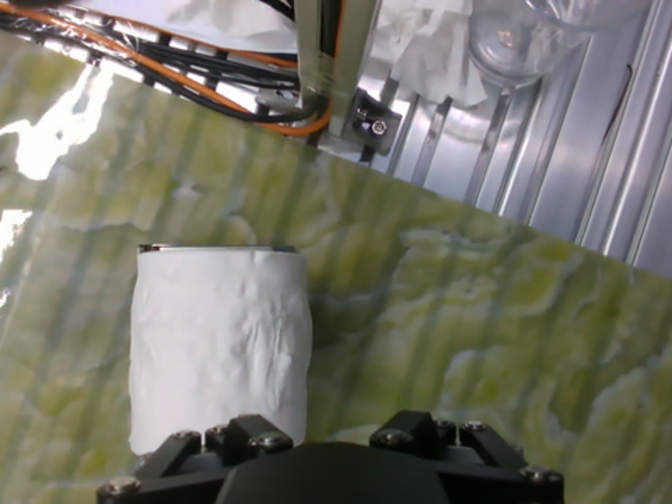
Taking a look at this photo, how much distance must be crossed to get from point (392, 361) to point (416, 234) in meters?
0.09

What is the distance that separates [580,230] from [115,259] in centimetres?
32.6

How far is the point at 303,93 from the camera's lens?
359 mm

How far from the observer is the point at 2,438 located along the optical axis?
42.9cm

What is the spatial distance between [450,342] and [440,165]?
0.12 metres

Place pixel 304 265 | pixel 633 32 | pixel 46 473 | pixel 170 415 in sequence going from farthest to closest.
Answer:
pixel 633 32 > pixel 46 473 > pixel 304 265 > pixel 170 415

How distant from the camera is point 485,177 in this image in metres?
0.45

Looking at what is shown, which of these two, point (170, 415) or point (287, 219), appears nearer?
point (170, 415)

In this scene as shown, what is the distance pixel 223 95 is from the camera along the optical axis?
43.9cm

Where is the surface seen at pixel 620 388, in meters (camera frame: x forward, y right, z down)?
(0.446, 0.200, 0.096)

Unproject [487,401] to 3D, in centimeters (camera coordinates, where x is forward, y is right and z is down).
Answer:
(44.2, 10.6, 10.4)

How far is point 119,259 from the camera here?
435mm

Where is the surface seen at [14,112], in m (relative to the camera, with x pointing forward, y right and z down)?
(0.434, -0.218, -0.095)

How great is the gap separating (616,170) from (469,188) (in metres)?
0.11

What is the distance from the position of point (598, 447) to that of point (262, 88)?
1.126 feet

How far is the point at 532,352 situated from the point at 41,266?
13.51 inches

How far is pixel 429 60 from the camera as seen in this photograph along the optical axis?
16.91 inches

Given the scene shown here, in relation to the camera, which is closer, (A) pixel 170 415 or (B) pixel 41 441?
(A) pixel 170 415

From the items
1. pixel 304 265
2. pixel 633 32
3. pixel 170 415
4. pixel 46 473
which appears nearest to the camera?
pixel 170 415

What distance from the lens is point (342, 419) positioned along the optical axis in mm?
438

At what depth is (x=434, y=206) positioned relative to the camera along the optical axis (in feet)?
1.46

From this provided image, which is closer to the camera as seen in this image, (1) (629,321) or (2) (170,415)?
(2) (170,415)

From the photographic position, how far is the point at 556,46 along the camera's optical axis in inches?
17.70
